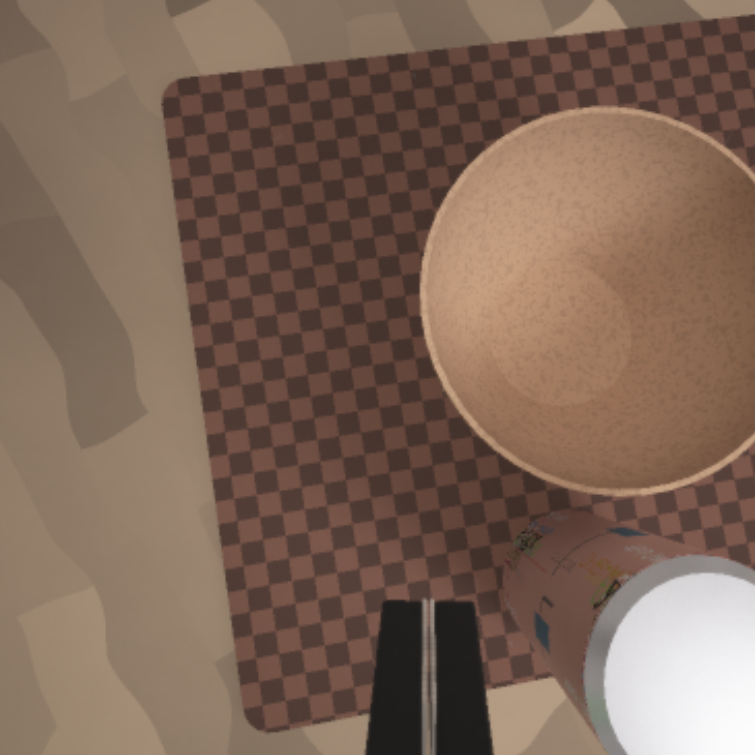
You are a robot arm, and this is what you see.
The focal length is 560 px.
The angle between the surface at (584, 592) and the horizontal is 90 deg.
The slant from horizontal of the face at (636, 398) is 50 deg.
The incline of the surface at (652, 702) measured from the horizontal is 0 deg.
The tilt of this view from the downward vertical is 7 deg.
